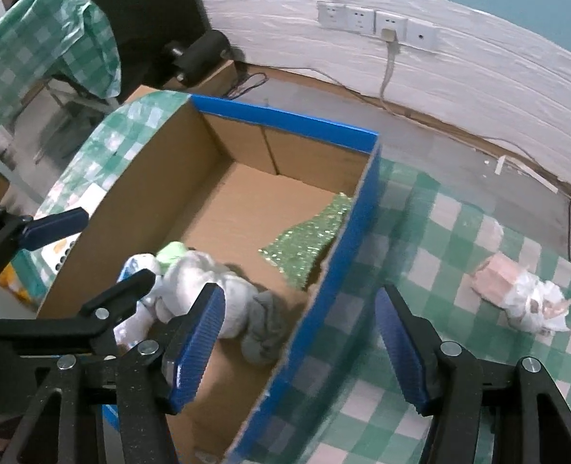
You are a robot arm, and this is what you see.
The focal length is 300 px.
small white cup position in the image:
Not in this picture
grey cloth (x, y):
(263, 322)
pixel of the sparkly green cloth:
(308, 241)
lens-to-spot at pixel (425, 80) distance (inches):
27
